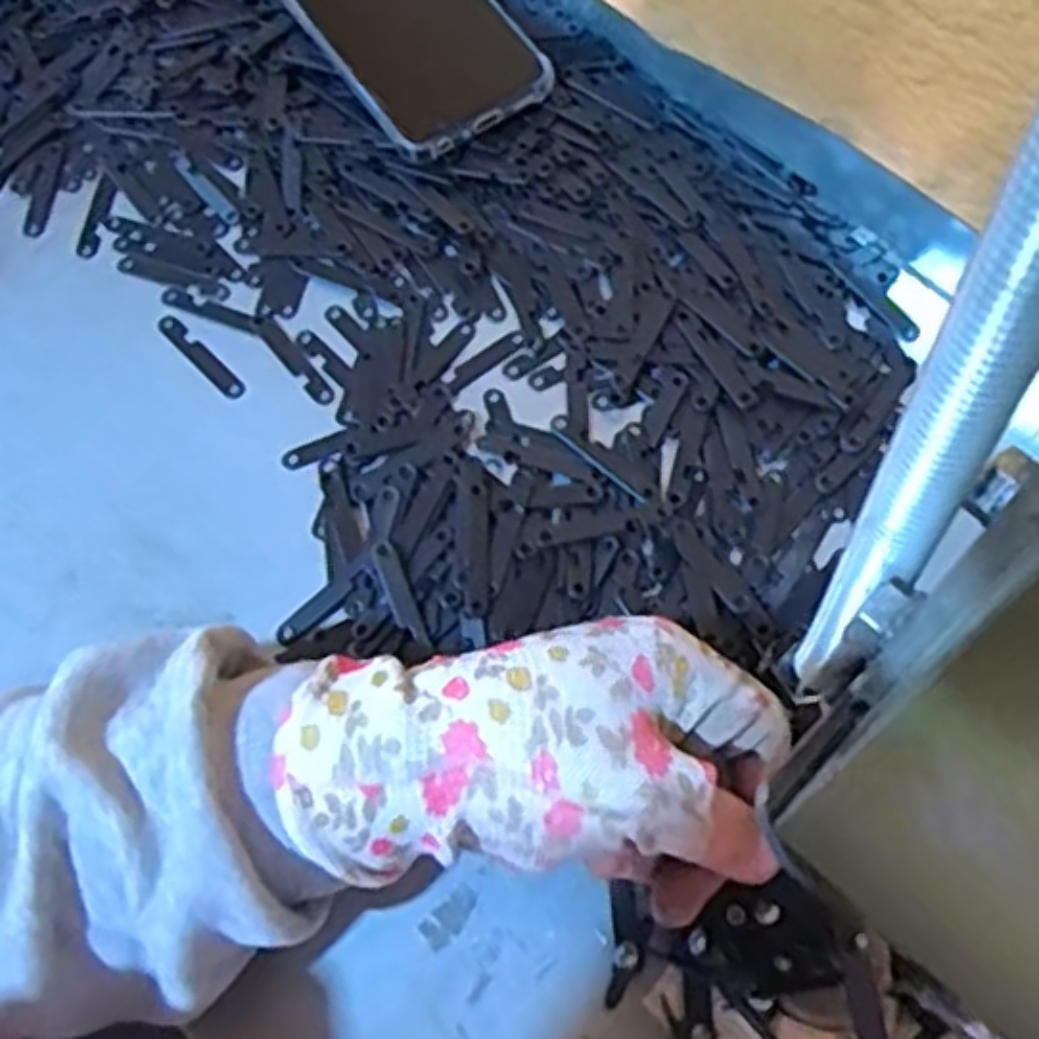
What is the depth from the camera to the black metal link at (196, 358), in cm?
45.3
